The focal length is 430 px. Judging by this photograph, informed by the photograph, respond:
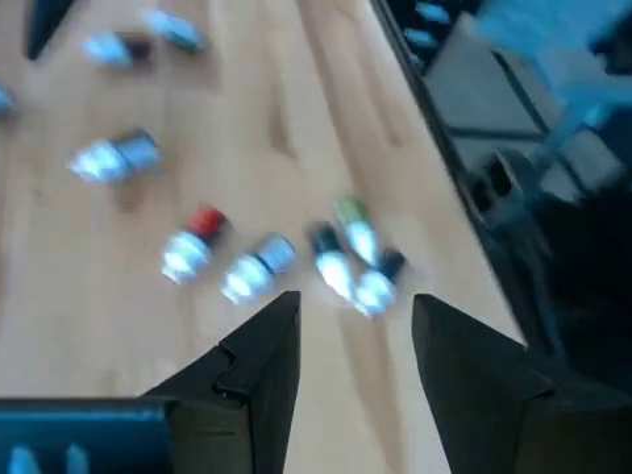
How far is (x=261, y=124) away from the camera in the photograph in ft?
1.10

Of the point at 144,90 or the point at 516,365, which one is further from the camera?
the point at 144,90

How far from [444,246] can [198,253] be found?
181mm

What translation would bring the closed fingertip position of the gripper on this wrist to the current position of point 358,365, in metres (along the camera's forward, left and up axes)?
(0.143, -0.013, -0.056)

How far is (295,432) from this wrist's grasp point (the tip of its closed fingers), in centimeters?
14.3

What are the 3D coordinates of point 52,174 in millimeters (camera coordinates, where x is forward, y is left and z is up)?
(263, 161, 38)

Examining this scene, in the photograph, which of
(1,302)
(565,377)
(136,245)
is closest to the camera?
(565,377)

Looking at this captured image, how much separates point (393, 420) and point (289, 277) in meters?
0.10

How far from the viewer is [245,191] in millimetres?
296

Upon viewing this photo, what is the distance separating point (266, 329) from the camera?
8.1 cm

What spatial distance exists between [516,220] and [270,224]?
180 mm

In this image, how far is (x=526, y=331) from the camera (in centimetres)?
30.0

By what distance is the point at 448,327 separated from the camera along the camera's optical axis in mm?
85

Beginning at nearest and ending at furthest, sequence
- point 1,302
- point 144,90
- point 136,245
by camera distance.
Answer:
point 1,302, point 136,245, point 144,90

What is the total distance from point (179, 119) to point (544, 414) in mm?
311

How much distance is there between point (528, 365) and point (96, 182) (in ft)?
0.89

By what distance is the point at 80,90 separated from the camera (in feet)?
0.99

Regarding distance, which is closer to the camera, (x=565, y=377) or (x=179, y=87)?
(x=565, y=377)

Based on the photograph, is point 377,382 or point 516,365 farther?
point 377,382

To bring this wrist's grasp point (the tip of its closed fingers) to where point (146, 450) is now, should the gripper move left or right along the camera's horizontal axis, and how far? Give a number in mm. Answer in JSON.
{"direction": "left", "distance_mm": 27}

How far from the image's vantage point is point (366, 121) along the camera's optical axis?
0.37 meters

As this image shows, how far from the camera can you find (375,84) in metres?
0.41

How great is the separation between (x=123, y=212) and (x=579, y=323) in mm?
328

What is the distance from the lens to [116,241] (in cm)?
25.2

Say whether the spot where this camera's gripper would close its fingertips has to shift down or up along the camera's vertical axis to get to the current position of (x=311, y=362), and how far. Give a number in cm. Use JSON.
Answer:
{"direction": "down", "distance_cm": 5.2}

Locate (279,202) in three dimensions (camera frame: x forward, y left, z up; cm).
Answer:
(30.0, 2.5, 2.4)

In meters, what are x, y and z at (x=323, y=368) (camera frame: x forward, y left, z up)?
(0.245, -0.004, -0.076)
